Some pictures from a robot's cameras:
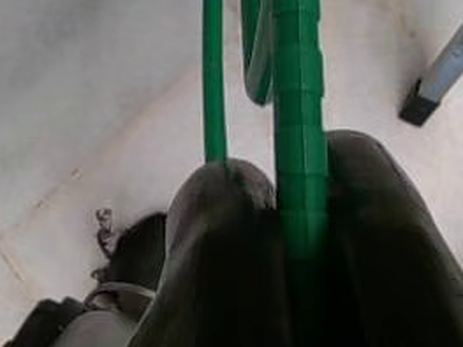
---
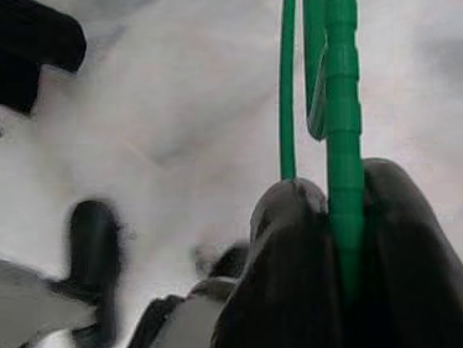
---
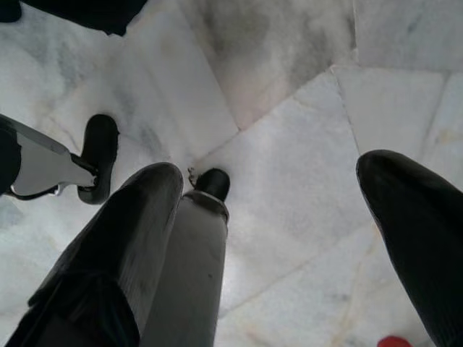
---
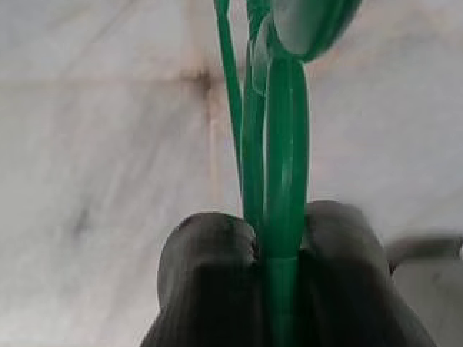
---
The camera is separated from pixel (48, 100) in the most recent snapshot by 660 millimeters.
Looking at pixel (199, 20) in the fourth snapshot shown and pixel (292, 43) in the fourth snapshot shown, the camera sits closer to pixel (292, 43) in the fourth snapshot shown.
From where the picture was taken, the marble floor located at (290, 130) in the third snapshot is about 600 millimeters away.
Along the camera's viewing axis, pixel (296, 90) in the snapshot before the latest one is 587 millimeters out.
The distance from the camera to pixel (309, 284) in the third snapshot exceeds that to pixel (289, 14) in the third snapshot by 91 millimeters.
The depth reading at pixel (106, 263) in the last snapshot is 655 millimeters.
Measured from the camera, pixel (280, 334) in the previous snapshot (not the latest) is 674 millimeters away.
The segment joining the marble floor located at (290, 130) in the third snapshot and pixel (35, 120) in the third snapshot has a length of 521 millimeters.
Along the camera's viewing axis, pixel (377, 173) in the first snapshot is 78 millimeters out.
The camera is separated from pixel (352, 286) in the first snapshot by 65 millimeters.
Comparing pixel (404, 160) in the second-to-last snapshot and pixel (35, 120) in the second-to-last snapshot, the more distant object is pixel (35, 120) in the second-to-last snapshot.
